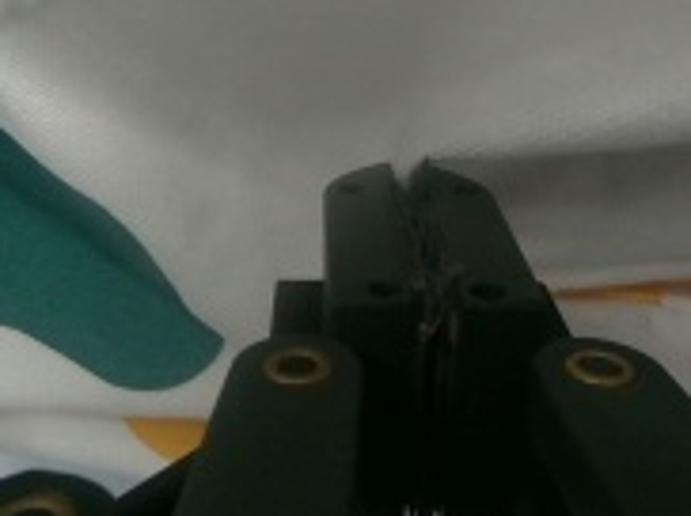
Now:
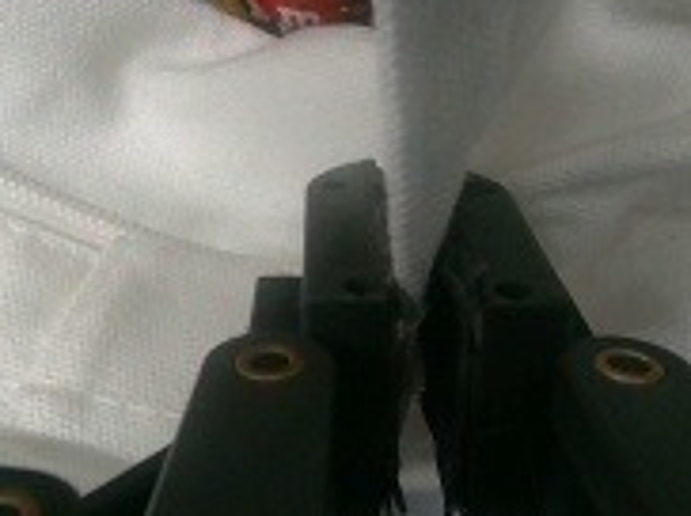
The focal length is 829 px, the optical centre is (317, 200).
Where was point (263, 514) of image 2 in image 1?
on the gripper
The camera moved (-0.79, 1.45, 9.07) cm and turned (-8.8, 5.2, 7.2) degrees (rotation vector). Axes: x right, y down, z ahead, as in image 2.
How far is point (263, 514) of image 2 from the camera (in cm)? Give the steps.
Match in image 1: it moves with the camera, so can't triangulate
Estimated depth ≈ 5.5 cm
